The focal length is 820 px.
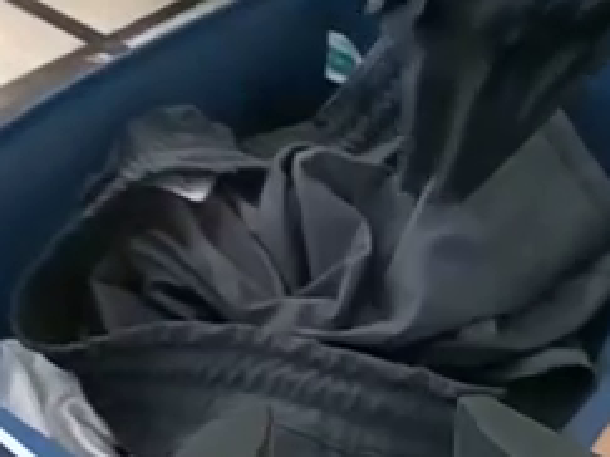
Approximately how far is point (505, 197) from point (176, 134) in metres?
0.205

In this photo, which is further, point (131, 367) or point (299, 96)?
point (299, 96)

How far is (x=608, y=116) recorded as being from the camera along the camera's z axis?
45.9 centimetres

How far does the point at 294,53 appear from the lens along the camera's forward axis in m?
0.551

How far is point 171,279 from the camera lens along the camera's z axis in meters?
0.427

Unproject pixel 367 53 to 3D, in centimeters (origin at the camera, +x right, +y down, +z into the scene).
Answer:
(3.8, -10.6, 50.8)

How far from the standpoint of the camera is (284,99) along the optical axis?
0.559 metres

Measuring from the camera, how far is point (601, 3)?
0.893 ft

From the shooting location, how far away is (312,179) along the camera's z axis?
0.434 meters

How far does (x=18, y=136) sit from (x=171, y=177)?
3.17 inches

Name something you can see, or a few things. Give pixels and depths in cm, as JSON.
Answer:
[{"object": "dark garment", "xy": [508, 224], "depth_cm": 36.0}]

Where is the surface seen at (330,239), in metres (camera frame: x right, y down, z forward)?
(0.013, 0.006, 0.426)

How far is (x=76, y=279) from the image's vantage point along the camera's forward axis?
0.432m

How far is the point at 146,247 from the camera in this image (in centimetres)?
43.5

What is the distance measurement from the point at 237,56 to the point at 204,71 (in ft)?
0.088

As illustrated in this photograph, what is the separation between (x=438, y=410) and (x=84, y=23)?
249.9 centimetres

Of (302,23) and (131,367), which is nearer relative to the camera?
(131,367)
